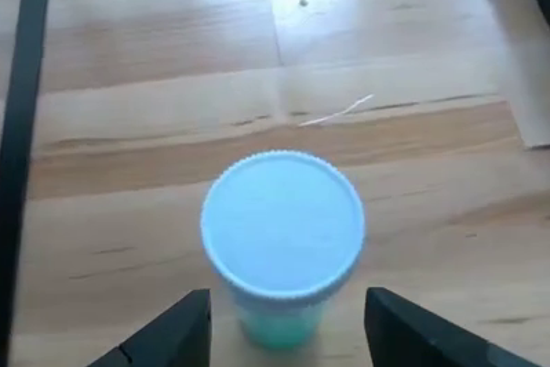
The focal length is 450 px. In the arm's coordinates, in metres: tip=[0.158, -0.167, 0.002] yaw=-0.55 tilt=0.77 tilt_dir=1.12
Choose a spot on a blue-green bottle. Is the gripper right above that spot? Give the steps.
Blue-green bottle: pixel (283, 243)
Going straight down, the gripper lands at: (295, 305)
Error right in the picture ≈ -0.002 m
Error up in the picture ≈ 0.003 m
Picture right, in the arm's axes = (cos(yaw), sin(yaw)) = (cos(-0.55), sin(-0.55)) = (0.853, -0.523)
Picture up, in the arm's axes = (-sin(yaw), cos(yaw)) = (0.523, 0.853)
Move = error right × picture right + error up × picture up = -0.002 × (0.853, -0.523) + 0.003 × (0.523, 0.853) = (0.000, 0.004) m
New position = tip + move = (0.158, -0.167) + (0.000, 0.004) = (0.158, -0.163) m
Length of the move = √(0.000² + 0.004²) = 0.004 m
Lined up (within 0.02 m)? 0.004 < 0.02, so yes
